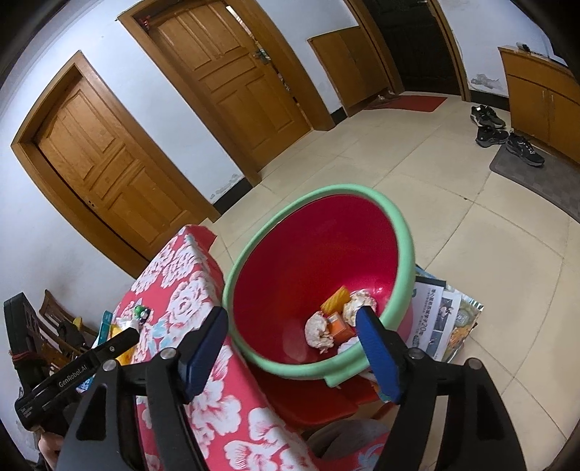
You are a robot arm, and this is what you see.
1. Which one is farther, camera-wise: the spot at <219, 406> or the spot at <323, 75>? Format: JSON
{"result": "spot at <323, 75>"}
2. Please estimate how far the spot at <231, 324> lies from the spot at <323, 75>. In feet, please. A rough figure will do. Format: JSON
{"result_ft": 7}
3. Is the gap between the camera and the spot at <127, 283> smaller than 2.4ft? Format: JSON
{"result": false}
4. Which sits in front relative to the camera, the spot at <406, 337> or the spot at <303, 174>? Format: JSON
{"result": "spot at <406, 337>"}
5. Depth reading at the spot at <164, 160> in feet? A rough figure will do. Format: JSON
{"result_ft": 4}
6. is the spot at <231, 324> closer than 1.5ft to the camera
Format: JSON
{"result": true}
